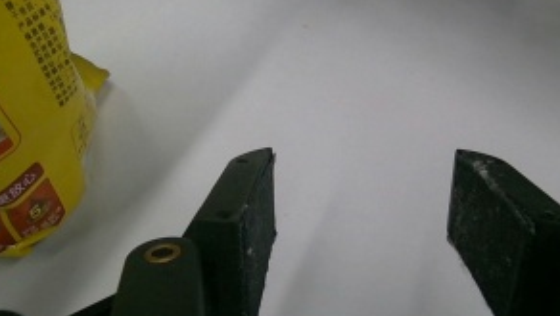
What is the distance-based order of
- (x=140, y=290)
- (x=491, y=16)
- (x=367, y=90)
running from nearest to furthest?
1. (x=140, y=290)
2. (x=367, y=90)
3. (x=491, y=16)

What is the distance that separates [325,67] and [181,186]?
0.106 meters

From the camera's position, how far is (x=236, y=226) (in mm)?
76

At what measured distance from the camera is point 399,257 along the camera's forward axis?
187 mm

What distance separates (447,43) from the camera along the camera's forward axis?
264mm

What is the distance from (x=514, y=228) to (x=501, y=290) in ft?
0.045

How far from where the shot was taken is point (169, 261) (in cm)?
7.1

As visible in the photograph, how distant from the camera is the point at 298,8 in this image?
0.259 meters

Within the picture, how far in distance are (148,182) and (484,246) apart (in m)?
0.145

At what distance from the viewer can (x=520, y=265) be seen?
2.81 inches

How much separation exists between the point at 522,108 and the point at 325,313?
7.08 inches

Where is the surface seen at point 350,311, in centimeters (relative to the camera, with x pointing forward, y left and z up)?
(17.2, -3.0, -6.5)

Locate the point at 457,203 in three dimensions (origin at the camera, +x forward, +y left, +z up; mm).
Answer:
(100, -45, -12)

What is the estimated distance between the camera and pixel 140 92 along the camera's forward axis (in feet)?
0.697

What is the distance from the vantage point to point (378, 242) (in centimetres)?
18.9

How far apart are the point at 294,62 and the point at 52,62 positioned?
13.5 centimetres

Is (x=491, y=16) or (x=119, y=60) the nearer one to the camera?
(x=119, y=60)

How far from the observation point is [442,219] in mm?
200

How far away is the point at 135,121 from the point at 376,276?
13.3 centimetres

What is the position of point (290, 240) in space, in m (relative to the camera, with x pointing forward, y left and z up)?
(0.184, -0.005, -0.037)

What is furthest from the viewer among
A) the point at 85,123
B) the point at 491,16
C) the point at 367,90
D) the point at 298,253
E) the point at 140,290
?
the point at 491,16

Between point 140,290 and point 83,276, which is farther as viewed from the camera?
point 83,276

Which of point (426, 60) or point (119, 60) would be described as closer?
point (119, 60)
